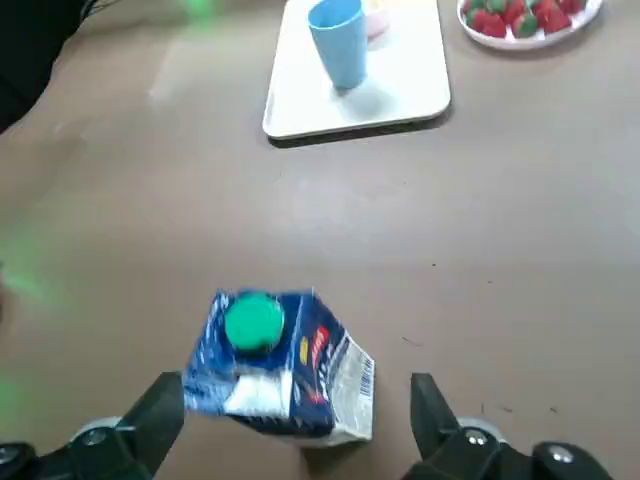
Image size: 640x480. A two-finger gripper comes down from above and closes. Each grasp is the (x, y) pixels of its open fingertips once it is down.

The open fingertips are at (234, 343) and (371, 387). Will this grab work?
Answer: No

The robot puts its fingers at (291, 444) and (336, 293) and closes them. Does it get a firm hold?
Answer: Yes

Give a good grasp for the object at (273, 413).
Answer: [[264, 440], [307, 290]]

